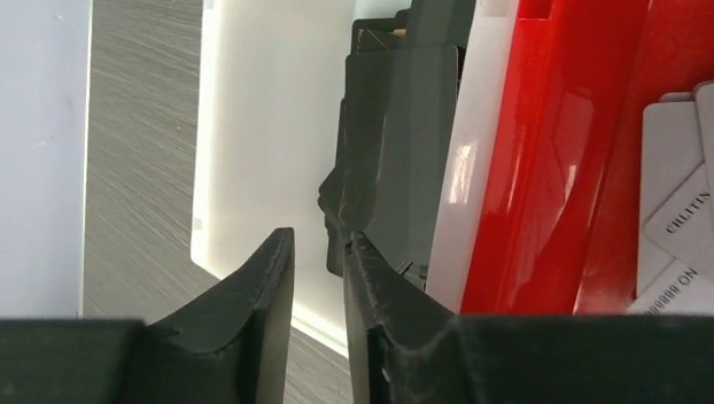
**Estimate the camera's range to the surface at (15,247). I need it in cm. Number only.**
50.6

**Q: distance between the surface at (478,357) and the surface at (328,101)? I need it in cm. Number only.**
19.8

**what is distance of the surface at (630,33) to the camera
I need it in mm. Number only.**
154

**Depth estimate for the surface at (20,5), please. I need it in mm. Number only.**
431

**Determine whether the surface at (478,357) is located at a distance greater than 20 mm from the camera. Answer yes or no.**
Yes

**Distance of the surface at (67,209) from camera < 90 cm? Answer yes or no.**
Yes

